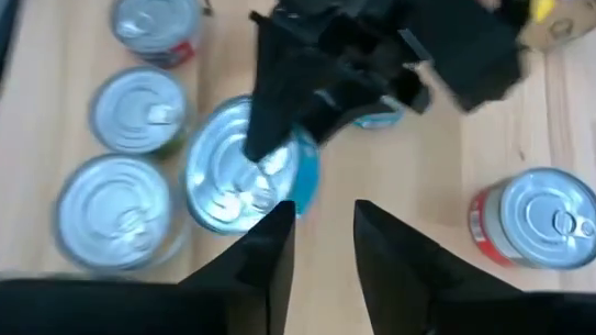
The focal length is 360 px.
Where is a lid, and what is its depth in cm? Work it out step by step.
Position in the image: (552, 214)
Opposite edges: (553, 169), (553, 267)
Apparent size = 267 - 169 = 98 px
Real size ≈ 8.2 cm
Depth = focal length * real size / apparent size = 360 * 8.2 / 98 = 30.1 cm
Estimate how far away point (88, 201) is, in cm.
25.8
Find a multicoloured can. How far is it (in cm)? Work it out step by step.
Position in the image: (141, 102)
Opposite edges: (92, 104), (188, 116)
Apparent size = sqrt((188 - 92)^2 + (116 - 104)^2) = 97 px
Real size ≈ 8.5 cm
Depth = focal length * real size / apparent size = 360 * 8.5 / 97 = 31.5 cm
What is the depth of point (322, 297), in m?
0.334
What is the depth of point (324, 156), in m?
0.376
